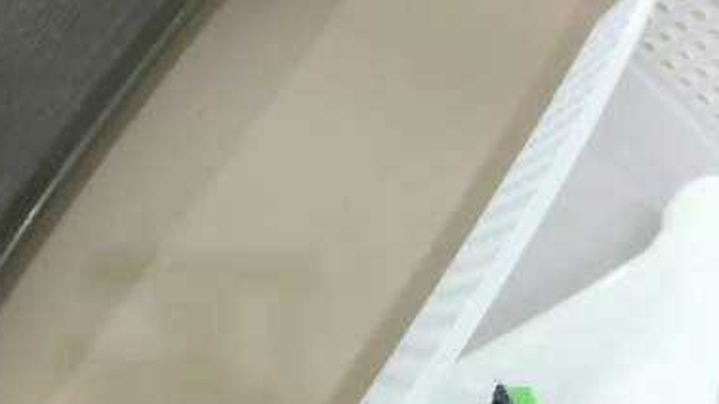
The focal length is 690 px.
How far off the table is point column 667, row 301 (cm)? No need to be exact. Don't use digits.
six centimetres

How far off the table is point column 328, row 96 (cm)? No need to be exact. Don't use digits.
zero centimetres

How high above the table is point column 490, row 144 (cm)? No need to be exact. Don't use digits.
zero centimetres

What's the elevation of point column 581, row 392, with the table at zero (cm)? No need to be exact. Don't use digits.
seven centimetres

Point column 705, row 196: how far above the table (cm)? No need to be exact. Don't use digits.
four centimetres

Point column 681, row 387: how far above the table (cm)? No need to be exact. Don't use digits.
seven centimetres

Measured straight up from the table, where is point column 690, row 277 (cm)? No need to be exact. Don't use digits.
five centimetres

